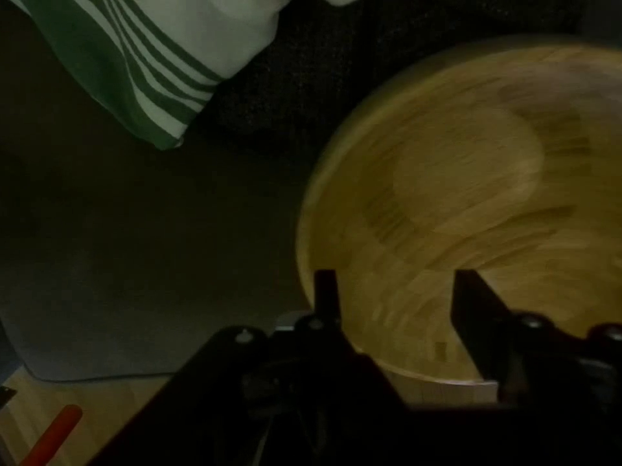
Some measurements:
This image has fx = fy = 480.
Taking depth into account, point (x=574, y=33) and point (x=24, y=444) are 205.7 cm apart.
The camera is separated from point (x=154, y=355) by 55.2 cm.
distance from point (x=243, y=174) to point (x=272, y=83) is roughly 12.9 cm
The distance from the camera to point (x=243, y=174) is 44.0 cm.
The camera is separated from point (x=574, y=33) by 30.2 cm.
Point (x=153, y=200) appears at a camera distance of 46.5 cm.
The direct distance between point (x=153, y=200) and point (x=154, y=355) works out to 19.7 cm.
The distance from the camera to point (x=24, y=444) is 171.4 cm.
